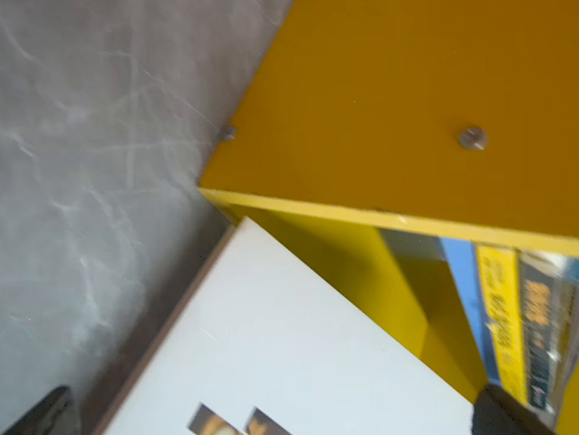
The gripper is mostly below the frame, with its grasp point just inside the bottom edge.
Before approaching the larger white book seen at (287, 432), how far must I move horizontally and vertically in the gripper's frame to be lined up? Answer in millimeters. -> To line the gripper up with the larger white book seen at (287, 432) in its own frame, it should move 6 mm to the right and 108 mm down.
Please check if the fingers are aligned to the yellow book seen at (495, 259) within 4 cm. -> No
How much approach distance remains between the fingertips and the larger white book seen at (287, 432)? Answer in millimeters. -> The larger white book seen at (287, 432) is 66 mm ahead.
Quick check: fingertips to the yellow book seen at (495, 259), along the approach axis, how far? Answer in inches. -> 2.4 in or so.
